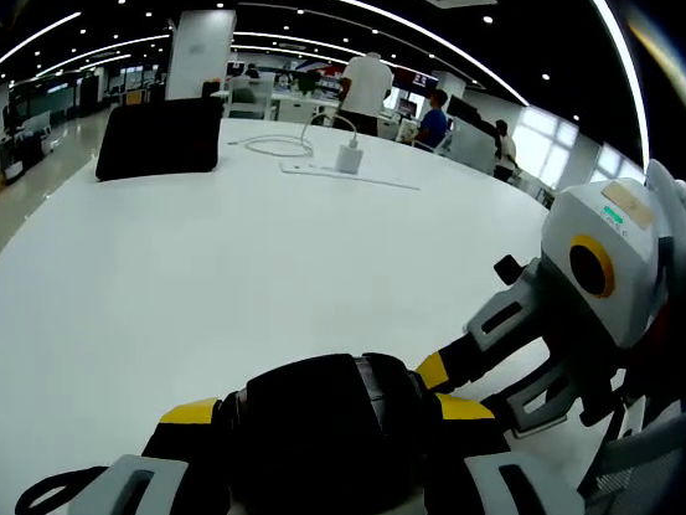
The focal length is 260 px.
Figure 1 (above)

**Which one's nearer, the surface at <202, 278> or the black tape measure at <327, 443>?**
The black tape measure at <327, 443>.

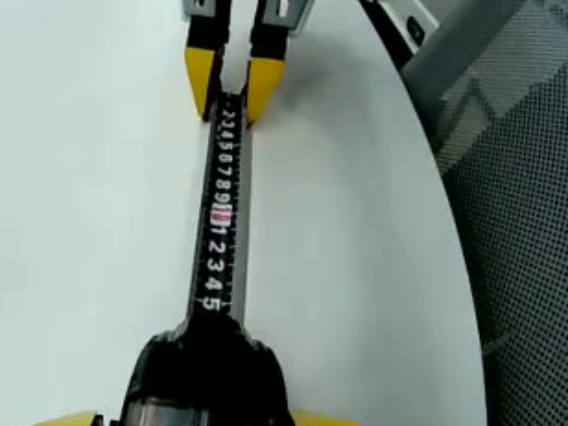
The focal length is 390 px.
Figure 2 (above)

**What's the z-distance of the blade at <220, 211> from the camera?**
210mm.

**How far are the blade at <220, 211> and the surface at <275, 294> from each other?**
54mm.

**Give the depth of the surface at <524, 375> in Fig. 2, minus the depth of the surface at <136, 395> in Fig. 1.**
85mm.

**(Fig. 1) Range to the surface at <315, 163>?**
508mm.

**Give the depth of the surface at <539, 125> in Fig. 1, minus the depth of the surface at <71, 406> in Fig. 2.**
3865mm.

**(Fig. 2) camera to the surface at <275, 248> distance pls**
208mm.

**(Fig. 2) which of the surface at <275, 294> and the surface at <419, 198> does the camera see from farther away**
The surface at <419, 198>.

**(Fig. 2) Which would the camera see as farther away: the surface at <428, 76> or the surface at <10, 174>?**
The surface at <428, 76>.

